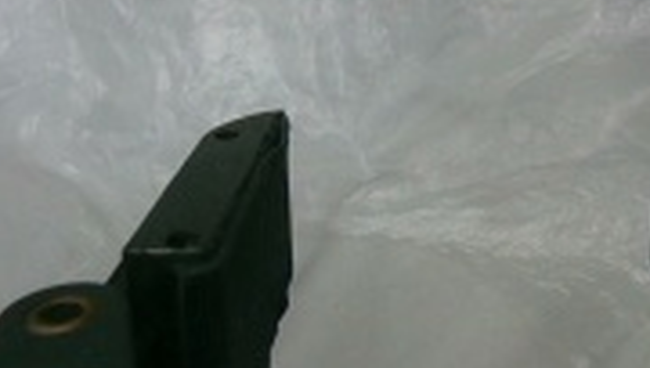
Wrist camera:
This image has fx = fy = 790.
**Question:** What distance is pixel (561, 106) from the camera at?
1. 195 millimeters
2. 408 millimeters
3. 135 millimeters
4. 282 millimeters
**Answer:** 1

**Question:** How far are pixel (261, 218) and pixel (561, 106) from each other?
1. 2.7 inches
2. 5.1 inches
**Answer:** 2

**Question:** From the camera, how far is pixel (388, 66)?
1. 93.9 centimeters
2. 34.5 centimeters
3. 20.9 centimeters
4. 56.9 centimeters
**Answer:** 3

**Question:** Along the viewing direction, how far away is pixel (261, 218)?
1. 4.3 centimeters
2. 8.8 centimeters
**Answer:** 2

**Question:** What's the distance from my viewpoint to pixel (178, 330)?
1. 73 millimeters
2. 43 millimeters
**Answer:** 1

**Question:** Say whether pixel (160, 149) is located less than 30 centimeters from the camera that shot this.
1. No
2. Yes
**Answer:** 2

